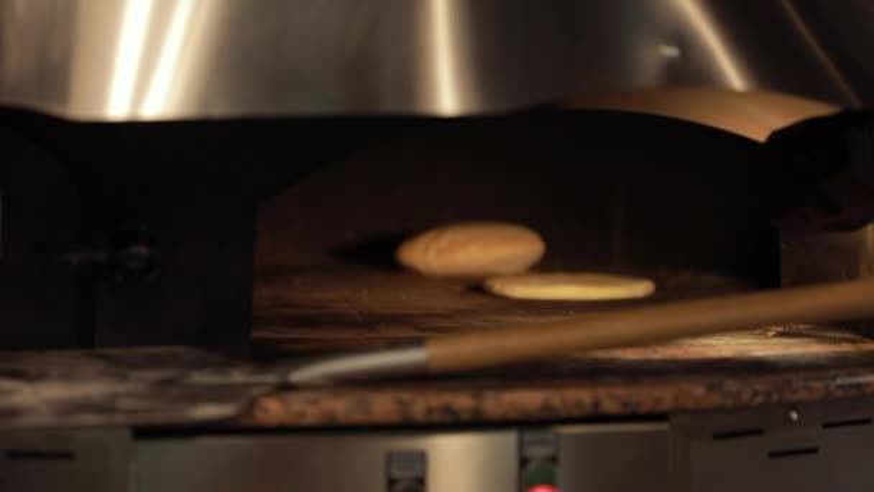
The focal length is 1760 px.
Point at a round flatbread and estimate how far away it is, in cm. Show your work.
Location: (569, 287)
Edge pixels: (483, 285), (654, 288)
Size in pixels = √((654 - 483)² + (288 - 285)²) = 171 px
True size ≈ 19.5 cm
Depth = focal length × true size / size in pixels = 1760 × 19.5 / 171 = 200.7 cm
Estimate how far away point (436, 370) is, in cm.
156.3
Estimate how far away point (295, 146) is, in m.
1.669
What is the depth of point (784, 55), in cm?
167.0
